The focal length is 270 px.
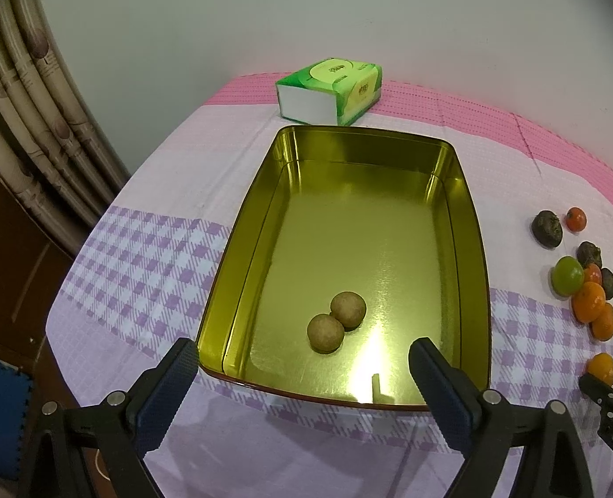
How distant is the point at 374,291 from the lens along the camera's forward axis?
0.204m

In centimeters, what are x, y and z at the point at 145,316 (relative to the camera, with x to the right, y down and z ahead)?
(-14.5, 5.9, 20.8)

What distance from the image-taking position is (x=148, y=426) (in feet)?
0.188

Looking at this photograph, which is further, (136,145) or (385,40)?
(136,145)

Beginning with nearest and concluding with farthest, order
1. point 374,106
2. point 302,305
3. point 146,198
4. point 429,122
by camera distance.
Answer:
1. point 302,305
2. point 146,198
3. point 429,122
4. point 374,106

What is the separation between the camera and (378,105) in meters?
0.370

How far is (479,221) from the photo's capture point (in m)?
0.233

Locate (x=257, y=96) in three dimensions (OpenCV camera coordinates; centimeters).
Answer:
(-8.5, -26.8, 41.8)

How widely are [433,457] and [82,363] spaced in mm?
316

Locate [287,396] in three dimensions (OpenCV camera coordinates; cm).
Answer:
(-1.0, 7.6, 12.5)

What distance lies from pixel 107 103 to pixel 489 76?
104.4 centimetres

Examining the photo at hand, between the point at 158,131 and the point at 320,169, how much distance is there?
0.702 metres

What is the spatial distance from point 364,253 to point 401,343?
80mm

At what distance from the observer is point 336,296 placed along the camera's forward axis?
185mm

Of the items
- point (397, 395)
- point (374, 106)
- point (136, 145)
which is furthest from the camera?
point (136, 145)

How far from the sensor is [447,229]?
0.230 meters

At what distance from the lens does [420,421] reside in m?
0.147

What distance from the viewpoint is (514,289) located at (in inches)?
7.46

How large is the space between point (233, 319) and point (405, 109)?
0.377 metres

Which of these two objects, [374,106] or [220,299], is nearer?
[220,299]

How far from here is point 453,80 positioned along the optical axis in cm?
37.2

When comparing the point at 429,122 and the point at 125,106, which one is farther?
the point at 125,106

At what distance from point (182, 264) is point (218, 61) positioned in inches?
19.88
